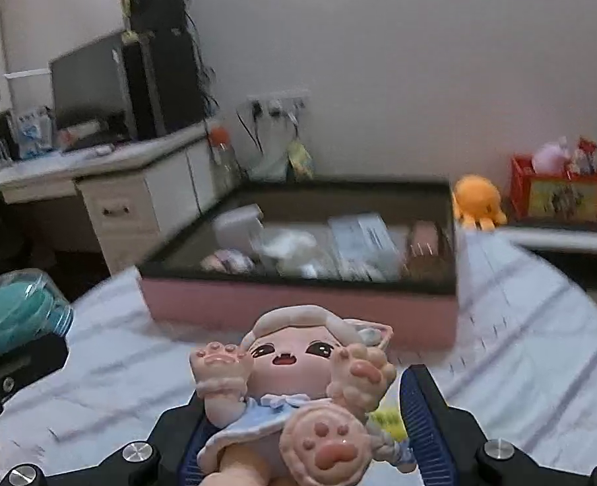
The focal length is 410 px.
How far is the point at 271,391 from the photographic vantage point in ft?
0.318

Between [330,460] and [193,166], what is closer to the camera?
[330,460]

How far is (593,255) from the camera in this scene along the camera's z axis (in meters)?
0.977

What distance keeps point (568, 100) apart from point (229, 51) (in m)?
1.245

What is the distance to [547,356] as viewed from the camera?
10.00 inches

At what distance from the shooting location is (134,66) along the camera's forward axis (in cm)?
119.8

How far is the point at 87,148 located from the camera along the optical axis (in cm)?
152.7

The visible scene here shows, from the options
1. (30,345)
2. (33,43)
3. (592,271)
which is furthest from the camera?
(33,43)

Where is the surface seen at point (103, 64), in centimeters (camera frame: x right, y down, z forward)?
(-80.0, -74.4, 142.5)

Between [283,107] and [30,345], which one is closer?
[30,345]

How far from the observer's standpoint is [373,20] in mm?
1231

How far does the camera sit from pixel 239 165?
1.614 meters

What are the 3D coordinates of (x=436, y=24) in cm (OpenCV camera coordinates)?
(45.1, -74.1, 117.2)

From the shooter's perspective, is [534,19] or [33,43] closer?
[534,19]

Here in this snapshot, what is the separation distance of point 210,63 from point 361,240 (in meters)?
1.355

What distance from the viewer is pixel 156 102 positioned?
49.25 inches

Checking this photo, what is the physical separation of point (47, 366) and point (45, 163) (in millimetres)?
1733

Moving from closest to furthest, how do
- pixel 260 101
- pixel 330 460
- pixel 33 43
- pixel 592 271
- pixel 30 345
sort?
pixel 330 460 → pixel 30 345 → pixel 592 271 → pixel 260 101 → pixel 33 43

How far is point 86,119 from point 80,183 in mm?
527

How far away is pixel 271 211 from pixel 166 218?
82.0cm

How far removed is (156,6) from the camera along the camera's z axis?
3.839 feet

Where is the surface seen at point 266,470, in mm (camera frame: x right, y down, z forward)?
(-7, 47, 76)

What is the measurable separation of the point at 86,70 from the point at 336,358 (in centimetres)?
182.1
